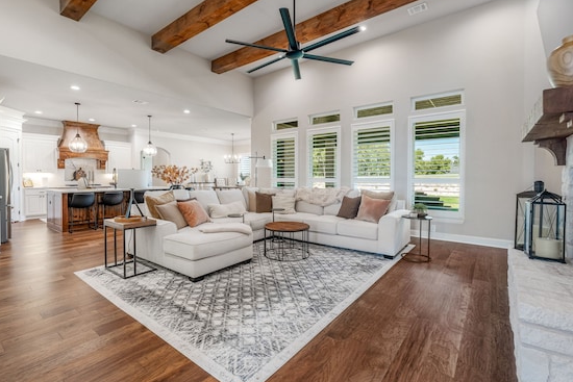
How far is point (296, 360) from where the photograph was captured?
1.86 meters

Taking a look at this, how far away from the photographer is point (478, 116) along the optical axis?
463cm

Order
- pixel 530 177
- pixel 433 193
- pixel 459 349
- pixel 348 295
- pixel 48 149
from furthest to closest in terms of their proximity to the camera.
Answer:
pixel 48 149, pixel 433 193, pixel 530 177, pixel 348 295, pixel 459 349

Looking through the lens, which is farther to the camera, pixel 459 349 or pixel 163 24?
pixel 163 24

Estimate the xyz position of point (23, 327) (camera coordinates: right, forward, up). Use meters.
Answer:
(-2.12, 2.17, -1.10)

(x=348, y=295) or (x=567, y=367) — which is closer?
(x=567, y=367)

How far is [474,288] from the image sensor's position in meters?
3.04

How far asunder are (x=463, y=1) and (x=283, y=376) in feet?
18.6

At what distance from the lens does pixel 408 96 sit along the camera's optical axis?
5.20m

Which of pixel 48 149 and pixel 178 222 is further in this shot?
pixel 48 149

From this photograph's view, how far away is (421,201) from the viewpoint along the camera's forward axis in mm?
5200

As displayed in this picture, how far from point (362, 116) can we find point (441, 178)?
77.4 inches

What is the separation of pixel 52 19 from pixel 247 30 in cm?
296

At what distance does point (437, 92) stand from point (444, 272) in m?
3.18

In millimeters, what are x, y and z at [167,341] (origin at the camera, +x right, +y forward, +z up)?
(-876, 2017, -1098)

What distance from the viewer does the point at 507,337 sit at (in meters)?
2.16

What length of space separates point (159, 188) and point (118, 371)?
686 centimetres

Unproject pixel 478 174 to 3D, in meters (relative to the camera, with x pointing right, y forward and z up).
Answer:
(3.15, 4.68, 0.29)

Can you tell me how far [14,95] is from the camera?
5.38 metres

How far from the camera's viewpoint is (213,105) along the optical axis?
631cm

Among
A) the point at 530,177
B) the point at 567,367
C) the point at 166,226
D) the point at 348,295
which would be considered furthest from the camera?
the point at 530,177

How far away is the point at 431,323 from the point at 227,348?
1.65 m

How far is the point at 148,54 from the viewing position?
195 inches
